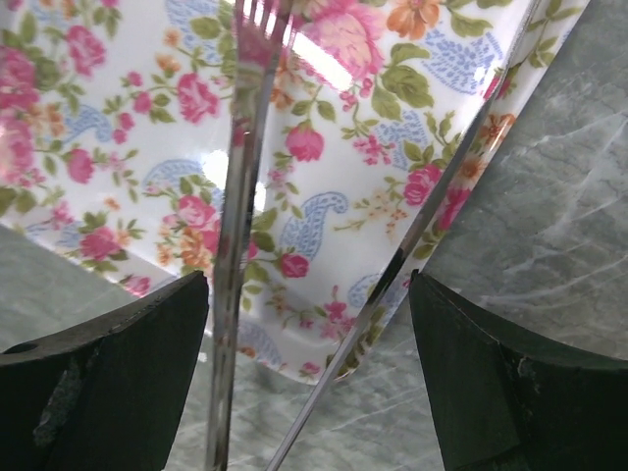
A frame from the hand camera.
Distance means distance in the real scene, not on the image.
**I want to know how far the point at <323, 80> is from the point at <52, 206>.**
14.4 centimeters

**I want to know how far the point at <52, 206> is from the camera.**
18.7 centimeters

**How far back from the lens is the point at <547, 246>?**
16.0 centimeters

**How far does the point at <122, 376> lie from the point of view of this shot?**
8.7 centimeters

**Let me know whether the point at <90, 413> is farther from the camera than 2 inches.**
Yes

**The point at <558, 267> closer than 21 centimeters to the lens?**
Yes

